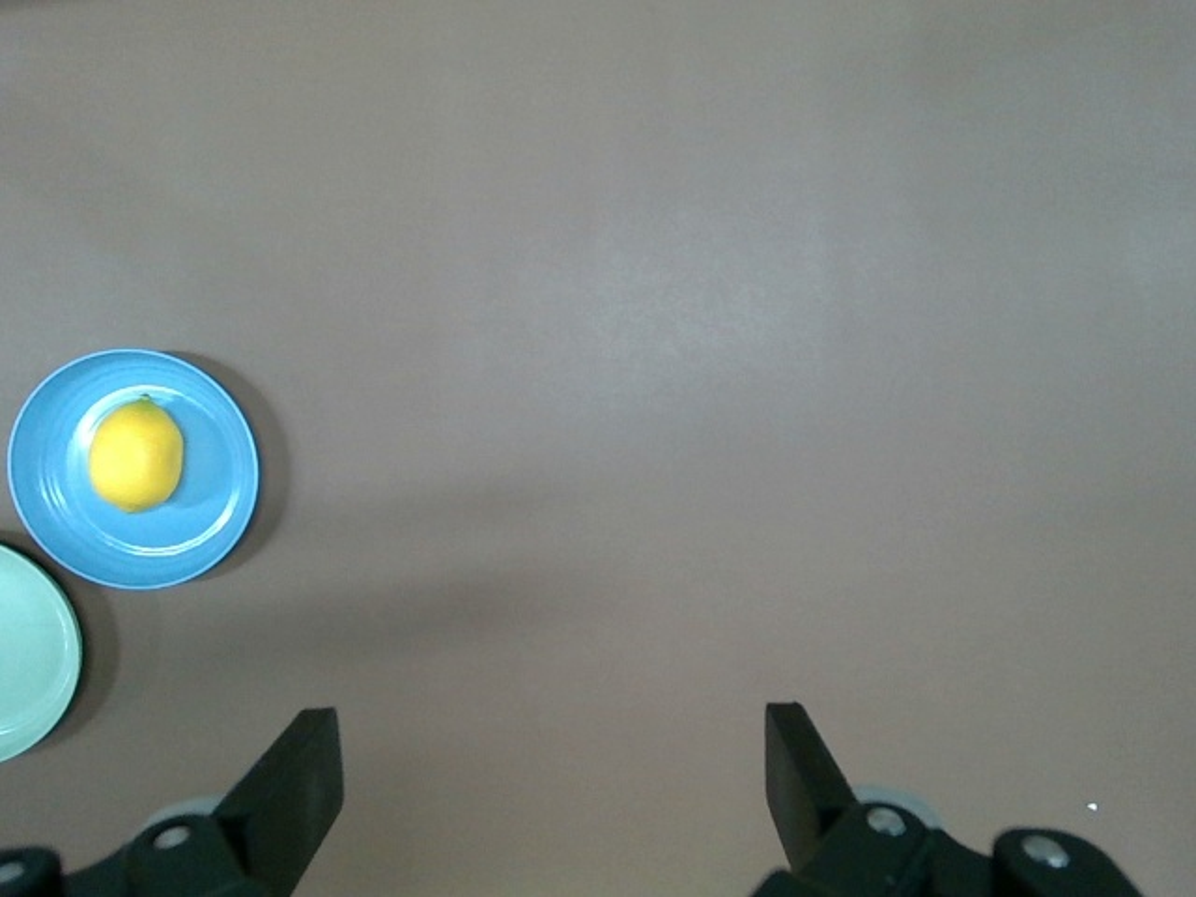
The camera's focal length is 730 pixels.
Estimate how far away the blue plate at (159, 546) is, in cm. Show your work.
Actual size: about 19.7 cm
Opposite edges: (132, 350), (132, 587)
Size in the image = 587 - 350 = 237 px
Distance = focal length * actual size / size in the image = 730 * 19.7 / 237 = 60.7 cm
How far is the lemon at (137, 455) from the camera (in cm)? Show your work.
Actual size: about 7.6 cm
Opposite edges: (99, 494), (172, 421)
Size in the image = sqrt((172 - 99)^2 + (494 - 421)^2) = 103 px
Distance = focal length * actual size / size in the image = 730 * 7.6 / 103 = 53.9 cm
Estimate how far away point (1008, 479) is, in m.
0.643
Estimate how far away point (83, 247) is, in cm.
59.3
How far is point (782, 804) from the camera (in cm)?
13.6
